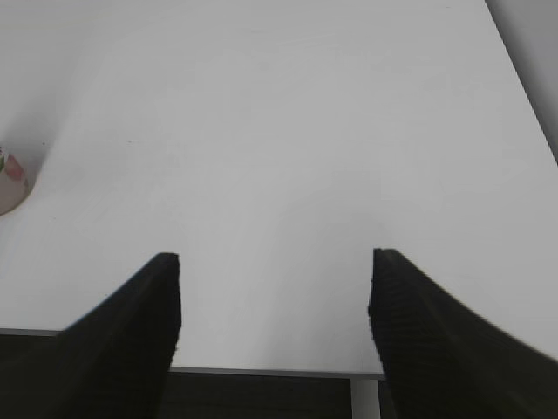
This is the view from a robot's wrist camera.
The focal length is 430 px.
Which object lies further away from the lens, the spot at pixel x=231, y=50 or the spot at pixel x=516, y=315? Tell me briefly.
The spot at pixel x=231, y=50.
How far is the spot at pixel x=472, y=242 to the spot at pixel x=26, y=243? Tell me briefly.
Around 40.6 cm.
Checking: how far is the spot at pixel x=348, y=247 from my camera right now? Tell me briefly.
About 38.4 cm.
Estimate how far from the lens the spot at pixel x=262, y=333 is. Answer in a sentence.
It's 34.3 cm away.
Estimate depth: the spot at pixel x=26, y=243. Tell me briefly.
Around 39.9 cm.
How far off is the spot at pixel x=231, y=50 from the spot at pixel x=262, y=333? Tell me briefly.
Looks like 36.5 cm.
